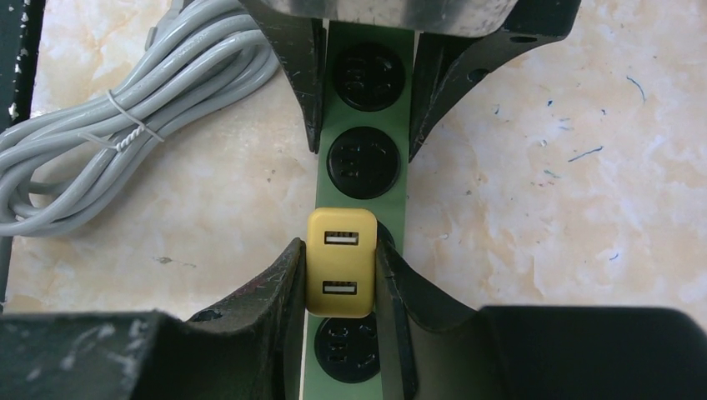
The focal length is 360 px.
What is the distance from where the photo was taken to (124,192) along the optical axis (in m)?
0.206

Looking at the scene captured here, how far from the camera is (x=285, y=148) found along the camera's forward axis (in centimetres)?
21.2

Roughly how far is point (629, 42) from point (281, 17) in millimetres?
235

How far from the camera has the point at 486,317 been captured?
4.0cm

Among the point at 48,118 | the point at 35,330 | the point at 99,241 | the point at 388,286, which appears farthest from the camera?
the point at 99,241

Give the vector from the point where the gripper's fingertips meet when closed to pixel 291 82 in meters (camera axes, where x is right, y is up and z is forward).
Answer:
(-0.022, 0.071, 0.002)

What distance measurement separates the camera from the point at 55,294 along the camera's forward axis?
7.96 inches

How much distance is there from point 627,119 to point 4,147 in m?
0.348

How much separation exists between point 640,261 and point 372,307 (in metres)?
0.194

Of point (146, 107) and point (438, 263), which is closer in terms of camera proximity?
point (146, 107)

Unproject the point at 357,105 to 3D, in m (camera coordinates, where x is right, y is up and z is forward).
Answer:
(0.002, 0.047, 0.176)

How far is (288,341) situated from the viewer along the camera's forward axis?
4.04 inches

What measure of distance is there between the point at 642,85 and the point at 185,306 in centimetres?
31.0

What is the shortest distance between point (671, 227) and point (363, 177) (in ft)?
0.662

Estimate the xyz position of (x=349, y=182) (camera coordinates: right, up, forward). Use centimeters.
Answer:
(-0.2, 1.0, 17.6)

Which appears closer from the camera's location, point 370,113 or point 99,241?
point 370,113

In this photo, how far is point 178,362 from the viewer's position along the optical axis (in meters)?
0.041

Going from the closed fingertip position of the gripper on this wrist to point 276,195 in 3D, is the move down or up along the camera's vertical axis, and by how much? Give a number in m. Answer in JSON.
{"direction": "up", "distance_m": 0.025}

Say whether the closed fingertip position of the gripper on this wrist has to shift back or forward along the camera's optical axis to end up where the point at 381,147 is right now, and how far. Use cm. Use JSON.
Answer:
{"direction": "forward", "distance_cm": 2.9}

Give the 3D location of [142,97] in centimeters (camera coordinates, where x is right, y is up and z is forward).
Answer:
(-10.4, 5.2, 17.6)

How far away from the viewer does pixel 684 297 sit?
222mm

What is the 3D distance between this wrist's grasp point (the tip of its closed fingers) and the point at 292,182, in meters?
0.077

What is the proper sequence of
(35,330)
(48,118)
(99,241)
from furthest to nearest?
(99,241)
(48,118)
(35,330)

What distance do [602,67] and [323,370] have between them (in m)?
0.243

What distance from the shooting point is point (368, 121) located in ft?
0.587

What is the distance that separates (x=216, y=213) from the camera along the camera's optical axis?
0.684 ft
